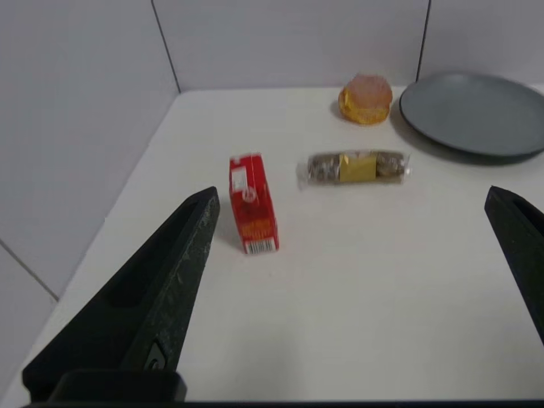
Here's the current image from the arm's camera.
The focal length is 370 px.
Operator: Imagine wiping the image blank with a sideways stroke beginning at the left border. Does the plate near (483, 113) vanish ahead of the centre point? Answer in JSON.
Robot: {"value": "no"}
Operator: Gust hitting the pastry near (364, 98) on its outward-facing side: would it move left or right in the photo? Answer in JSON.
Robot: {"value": "left"}
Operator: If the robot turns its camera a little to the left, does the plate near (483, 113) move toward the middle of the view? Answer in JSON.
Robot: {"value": "no"}
